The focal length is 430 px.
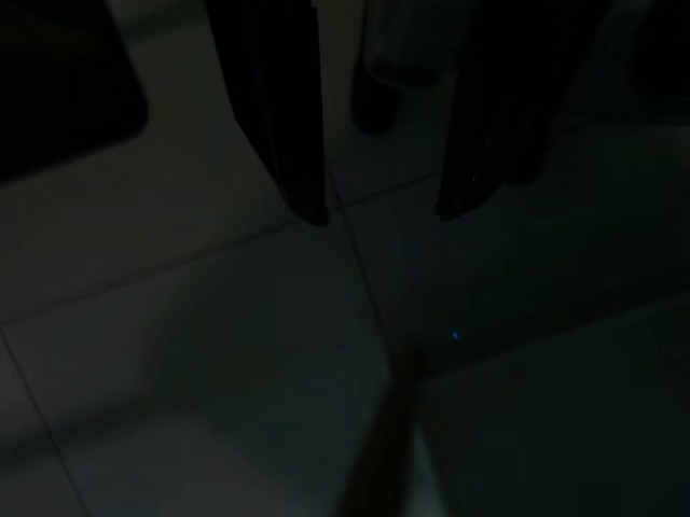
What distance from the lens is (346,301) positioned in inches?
25.67

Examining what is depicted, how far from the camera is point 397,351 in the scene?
65.7 cm

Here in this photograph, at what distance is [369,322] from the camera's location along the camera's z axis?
0.66 m

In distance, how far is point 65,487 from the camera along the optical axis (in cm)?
71.3

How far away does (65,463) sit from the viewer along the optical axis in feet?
2.33

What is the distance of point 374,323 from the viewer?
0.66 meters

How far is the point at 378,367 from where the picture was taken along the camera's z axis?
661 mm

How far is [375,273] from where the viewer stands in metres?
0.64
